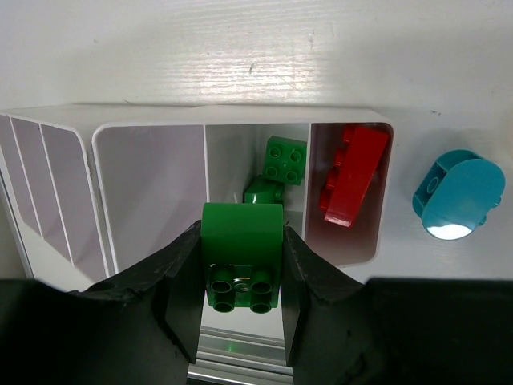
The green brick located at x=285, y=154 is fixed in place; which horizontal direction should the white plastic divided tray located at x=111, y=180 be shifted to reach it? right
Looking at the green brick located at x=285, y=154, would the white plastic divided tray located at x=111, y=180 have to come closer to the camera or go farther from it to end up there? farther
